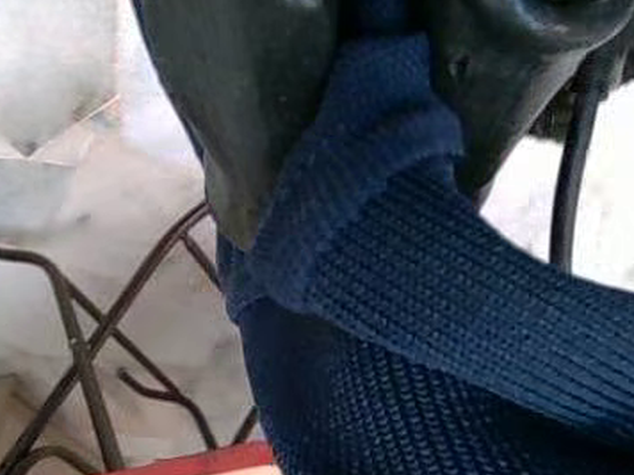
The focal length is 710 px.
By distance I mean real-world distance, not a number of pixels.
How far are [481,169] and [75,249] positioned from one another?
1.209 metres

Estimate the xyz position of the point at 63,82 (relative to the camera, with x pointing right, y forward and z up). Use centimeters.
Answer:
(-35.2, 99.9, 21.4)

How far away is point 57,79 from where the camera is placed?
994mm

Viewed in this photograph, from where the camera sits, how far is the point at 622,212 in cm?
112.6

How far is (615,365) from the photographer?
0.056 m

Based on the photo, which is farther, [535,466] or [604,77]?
[604,77]

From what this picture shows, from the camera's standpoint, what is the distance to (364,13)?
64 mm

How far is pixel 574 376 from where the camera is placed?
56 mm

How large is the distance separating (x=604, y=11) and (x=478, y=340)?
0.032 meters

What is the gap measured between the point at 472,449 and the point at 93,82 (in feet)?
3.359

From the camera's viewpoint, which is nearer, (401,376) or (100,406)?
(401,376)

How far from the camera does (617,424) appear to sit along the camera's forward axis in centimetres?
5.7

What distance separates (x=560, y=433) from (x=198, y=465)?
443 mm

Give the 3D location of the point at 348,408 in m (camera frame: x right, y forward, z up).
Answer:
(0.003, 0.063, -0.015)

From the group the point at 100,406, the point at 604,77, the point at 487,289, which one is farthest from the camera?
the point at 100,406

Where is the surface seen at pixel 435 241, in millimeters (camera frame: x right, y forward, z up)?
(9, 57, 0)

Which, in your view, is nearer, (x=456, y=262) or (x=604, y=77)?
(x=456, y=262)

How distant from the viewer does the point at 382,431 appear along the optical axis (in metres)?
0.060

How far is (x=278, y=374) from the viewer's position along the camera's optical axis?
0.072 meters

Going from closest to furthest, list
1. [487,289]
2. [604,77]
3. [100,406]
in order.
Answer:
[487,289] → [604,77] → [100,406]

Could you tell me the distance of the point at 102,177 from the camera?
1.107m

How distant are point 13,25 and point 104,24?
0.388 feet
